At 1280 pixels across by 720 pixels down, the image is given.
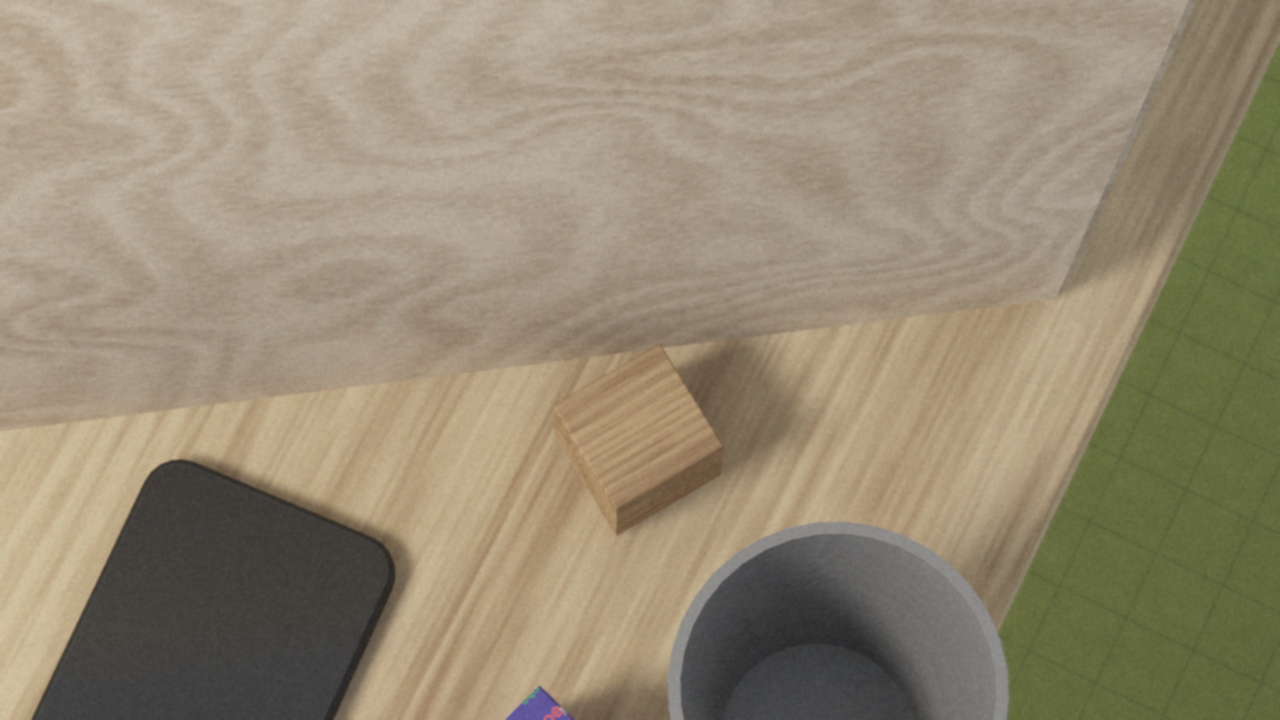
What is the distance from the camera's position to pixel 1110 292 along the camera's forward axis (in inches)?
37.92

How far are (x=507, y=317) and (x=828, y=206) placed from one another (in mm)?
100

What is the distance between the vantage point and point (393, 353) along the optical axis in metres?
0.927

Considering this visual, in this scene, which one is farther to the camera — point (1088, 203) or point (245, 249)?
point (1088, 203)

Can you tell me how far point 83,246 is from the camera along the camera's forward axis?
806 mm

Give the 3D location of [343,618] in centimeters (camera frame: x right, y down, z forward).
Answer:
(-7.7, 6.7, 92.9)

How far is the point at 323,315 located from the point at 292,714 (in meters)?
0.110

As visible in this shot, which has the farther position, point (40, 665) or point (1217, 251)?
point (1217, 251)

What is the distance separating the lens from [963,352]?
95.8 centimetres

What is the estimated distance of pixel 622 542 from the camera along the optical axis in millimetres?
943

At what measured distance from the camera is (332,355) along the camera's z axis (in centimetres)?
92.1

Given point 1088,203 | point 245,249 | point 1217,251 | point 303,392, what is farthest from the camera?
point 1217,251

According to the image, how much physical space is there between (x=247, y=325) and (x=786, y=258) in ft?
0.443

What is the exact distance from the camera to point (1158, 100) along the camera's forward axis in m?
0.978

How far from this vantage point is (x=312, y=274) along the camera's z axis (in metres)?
0.850

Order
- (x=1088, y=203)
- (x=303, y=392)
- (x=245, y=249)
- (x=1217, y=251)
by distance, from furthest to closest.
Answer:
(x=1217, y=251) → (x=303, y=392) → (x=1088, y=203) → (x=245, y=249)

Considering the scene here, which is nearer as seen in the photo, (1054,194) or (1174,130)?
(1054,194)

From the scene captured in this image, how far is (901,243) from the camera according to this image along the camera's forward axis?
2.925 ft

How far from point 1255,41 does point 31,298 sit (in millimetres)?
352

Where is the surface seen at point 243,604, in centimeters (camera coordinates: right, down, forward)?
(-10.3, 6.4, 93.0)

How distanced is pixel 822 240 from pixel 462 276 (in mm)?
89

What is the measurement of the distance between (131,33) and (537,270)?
0.675ft

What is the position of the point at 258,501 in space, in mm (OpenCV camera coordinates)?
(-100, 37, 937)
